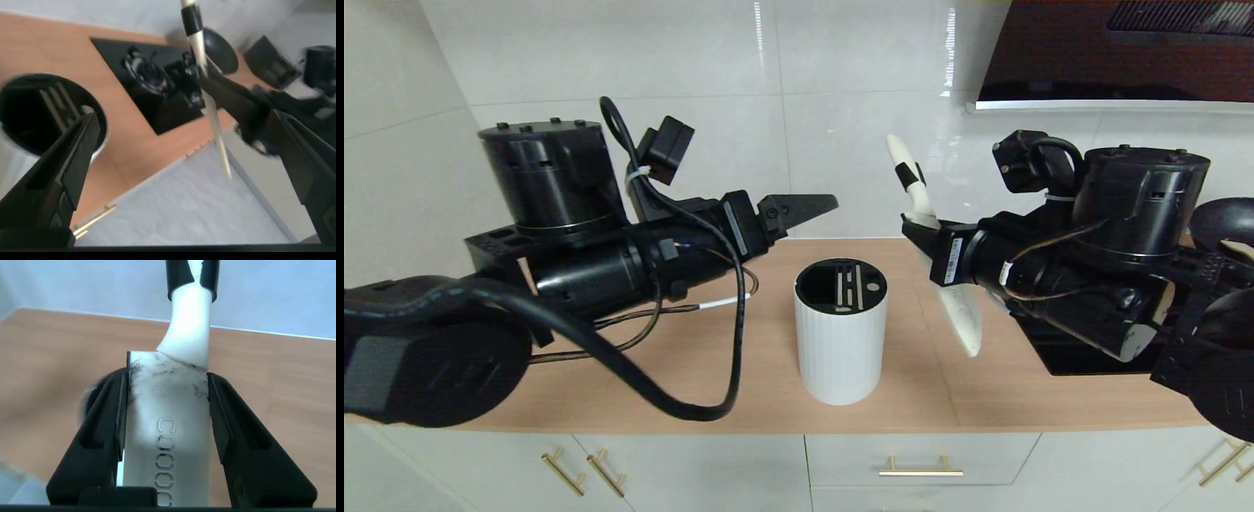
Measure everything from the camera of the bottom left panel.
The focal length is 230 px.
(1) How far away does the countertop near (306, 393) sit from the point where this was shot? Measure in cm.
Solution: 52.5 cm
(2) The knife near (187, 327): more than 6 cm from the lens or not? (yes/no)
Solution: yes
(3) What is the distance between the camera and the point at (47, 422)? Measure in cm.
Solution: 55.7 cm
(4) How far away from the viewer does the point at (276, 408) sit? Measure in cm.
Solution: 50.7 cm
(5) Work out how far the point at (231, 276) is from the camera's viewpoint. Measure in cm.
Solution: 59.4 cm
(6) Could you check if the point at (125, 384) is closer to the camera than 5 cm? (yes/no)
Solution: no
